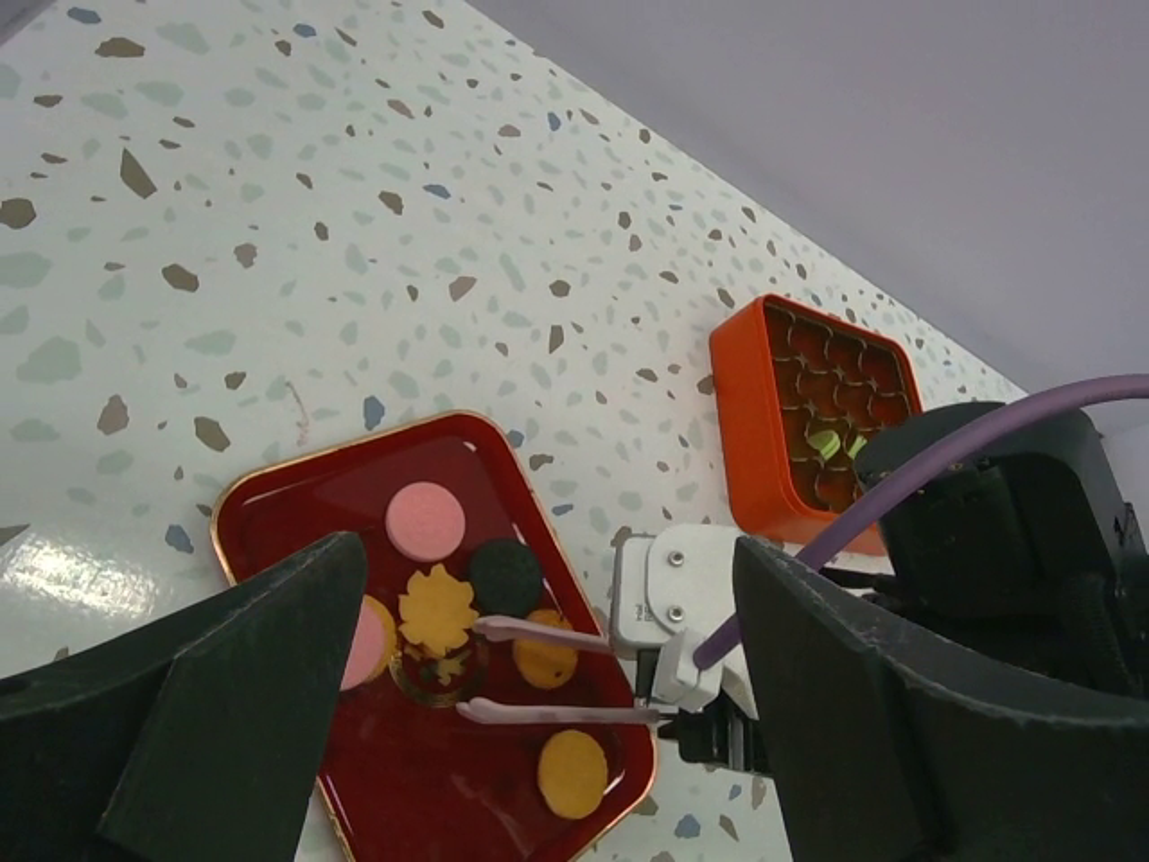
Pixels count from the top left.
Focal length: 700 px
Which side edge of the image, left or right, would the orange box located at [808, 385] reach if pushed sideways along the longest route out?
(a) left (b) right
(a) left
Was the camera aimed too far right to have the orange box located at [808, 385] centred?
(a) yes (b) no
(b) no
